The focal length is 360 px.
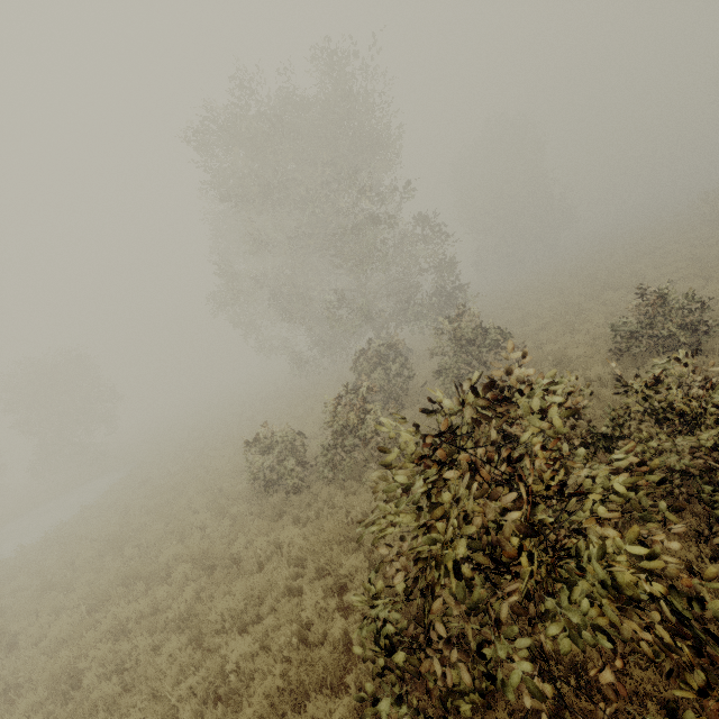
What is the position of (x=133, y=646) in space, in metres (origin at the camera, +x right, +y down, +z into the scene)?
(-4.52, 5.73, 7.18)

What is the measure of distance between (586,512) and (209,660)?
6.31 m

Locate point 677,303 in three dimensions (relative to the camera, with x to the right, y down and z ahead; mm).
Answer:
(7724, -1349, 8719)

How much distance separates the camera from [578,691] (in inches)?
139

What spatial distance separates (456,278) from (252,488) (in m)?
15.5

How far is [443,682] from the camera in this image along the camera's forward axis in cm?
331

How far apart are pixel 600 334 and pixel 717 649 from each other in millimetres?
12547

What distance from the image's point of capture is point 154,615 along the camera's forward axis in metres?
8.35

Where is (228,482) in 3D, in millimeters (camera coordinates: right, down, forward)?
(-5245, 4930, 14406)

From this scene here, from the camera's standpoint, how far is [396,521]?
395 cm

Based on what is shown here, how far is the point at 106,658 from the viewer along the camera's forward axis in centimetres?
695

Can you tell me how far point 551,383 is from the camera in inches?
138

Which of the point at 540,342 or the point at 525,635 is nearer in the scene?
the point at 525,635

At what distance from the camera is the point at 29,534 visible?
21594mm

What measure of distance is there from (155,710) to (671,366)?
9283mm

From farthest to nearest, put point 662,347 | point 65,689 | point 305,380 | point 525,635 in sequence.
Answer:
point 305,380
point 662,347
point 65,689
point 525,635

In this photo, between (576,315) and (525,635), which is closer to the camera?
(525,635)

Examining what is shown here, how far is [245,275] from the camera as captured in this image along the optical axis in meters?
20.6

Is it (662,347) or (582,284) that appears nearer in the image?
(662,347)

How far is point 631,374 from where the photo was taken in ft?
30.2

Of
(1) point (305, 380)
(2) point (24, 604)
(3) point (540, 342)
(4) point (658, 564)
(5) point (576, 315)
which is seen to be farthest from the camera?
(1) point (305, 380)
